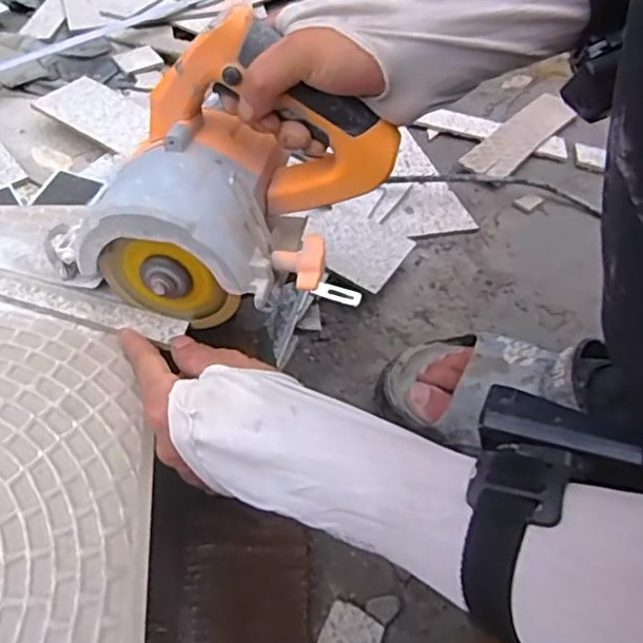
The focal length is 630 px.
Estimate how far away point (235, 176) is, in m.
0.350
